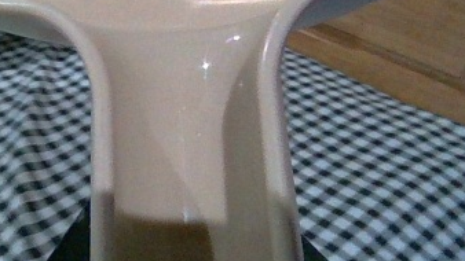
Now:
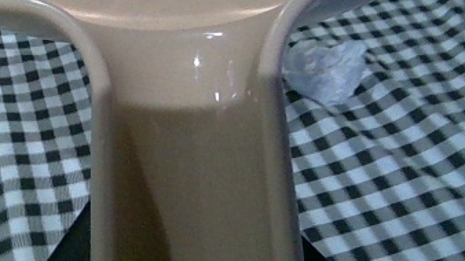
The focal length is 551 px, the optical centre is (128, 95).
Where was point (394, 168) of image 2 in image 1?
out of view
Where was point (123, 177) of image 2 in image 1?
moved
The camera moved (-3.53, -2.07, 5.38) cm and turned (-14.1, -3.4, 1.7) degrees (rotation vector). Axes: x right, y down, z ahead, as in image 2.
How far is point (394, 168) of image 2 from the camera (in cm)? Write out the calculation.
In image 1: out of view, so can't triangulate
Depth ≈ 37.8 cm
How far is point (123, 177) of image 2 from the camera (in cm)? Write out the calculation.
In image 1: it moved, so can't triangulate
Depth ≈ 8.2 cm
